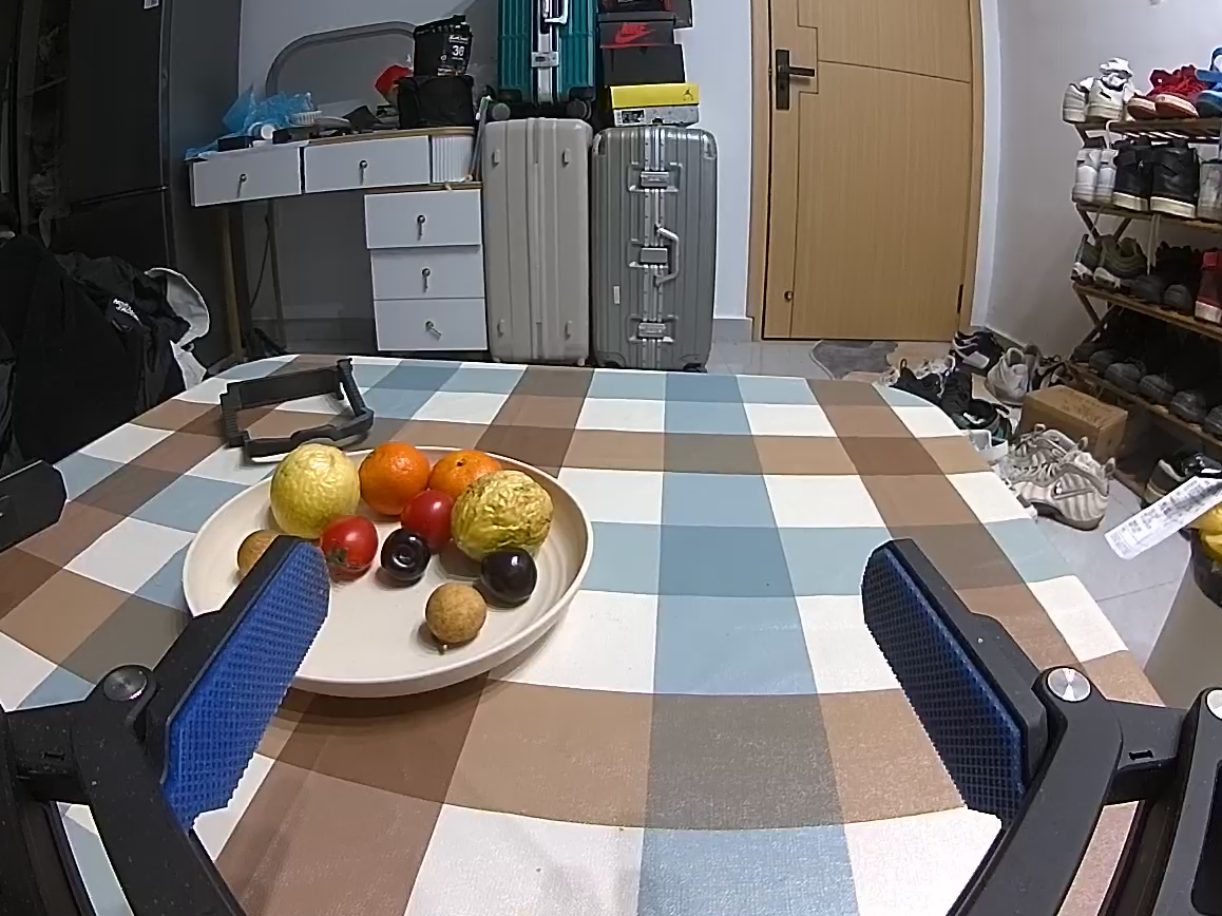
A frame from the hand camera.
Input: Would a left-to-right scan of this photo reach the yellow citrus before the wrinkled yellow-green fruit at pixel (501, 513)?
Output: Yes.
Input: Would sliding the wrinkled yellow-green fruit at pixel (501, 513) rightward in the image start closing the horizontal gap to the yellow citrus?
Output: No.
